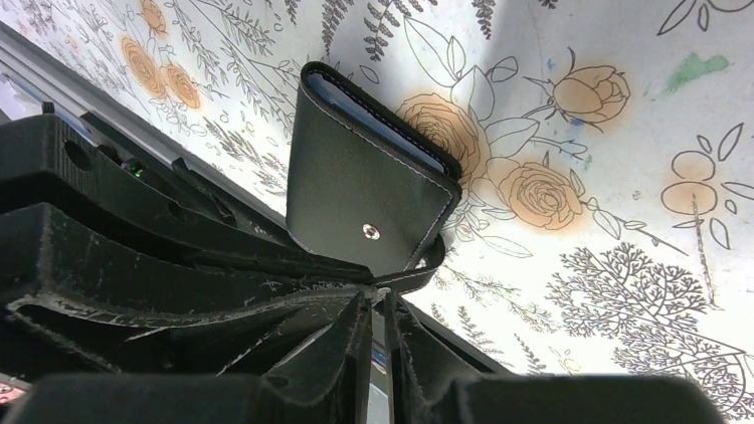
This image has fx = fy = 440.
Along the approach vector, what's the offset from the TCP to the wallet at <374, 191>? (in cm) 4.8 cm
